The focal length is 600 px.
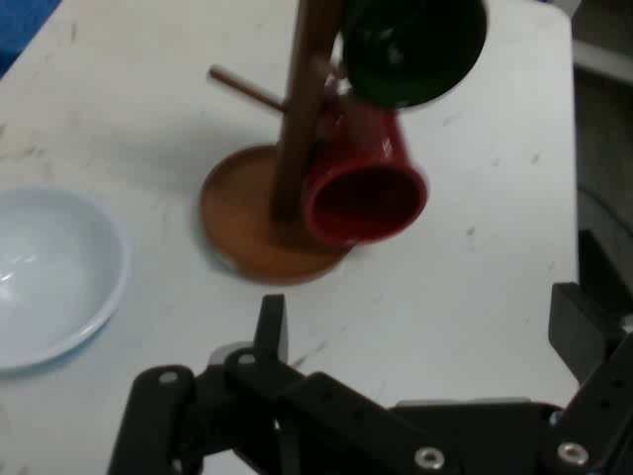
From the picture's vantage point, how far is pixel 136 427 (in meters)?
0.113

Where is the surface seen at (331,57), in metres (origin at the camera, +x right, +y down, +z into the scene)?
(0.009, -0.112, 0.375)

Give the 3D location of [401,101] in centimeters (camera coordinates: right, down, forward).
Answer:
(5.0, -8.1, 35.8)

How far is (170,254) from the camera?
0.496 meters

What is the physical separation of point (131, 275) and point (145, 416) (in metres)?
0.383

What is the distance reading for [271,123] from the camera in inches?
23.47

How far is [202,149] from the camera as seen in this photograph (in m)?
0.561

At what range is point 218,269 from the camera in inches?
19.54

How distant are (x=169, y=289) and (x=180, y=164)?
128 mm

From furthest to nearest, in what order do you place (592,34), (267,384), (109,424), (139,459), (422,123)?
(592,34) > (422,123) > (109,424) > (267,384) > (139,459)

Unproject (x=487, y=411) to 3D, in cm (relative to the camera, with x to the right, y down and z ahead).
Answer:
(3.2, 3.3, 11.3)

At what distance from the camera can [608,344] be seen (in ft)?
0.467

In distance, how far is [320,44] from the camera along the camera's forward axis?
0.362m

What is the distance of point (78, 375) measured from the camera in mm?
432

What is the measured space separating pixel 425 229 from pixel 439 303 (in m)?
0.076

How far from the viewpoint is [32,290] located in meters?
0.459

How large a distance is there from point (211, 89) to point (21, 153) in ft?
0.612

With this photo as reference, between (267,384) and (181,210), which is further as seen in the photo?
(181,210)

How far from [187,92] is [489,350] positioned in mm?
374

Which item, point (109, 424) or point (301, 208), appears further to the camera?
point (301, 208)

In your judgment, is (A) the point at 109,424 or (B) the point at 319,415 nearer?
(B) the point at 319,415

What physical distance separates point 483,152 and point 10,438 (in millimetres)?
489

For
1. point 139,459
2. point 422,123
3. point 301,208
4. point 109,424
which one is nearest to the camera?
point 139,459
